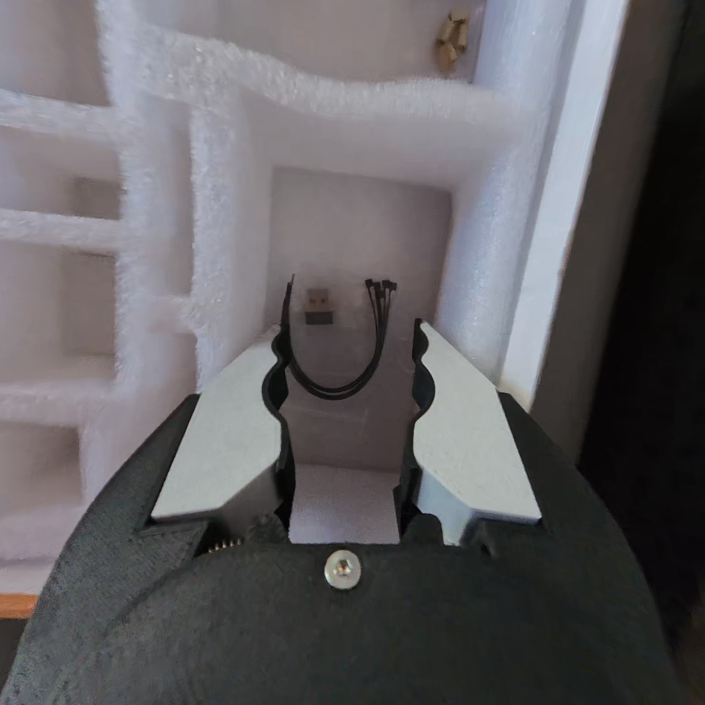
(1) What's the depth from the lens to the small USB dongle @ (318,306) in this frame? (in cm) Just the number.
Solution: 16.8
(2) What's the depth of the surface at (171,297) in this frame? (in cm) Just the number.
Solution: 10.7
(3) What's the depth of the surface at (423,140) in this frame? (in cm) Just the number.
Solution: 11.3
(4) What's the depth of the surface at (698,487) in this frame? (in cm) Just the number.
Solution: 19.3
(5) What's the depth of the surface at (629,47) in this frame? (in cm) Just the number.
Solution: 16.1
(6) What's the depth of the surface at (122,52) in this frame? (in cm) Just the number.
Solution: 9.0
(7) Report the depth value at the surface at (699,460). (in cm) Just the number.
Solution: 19.0
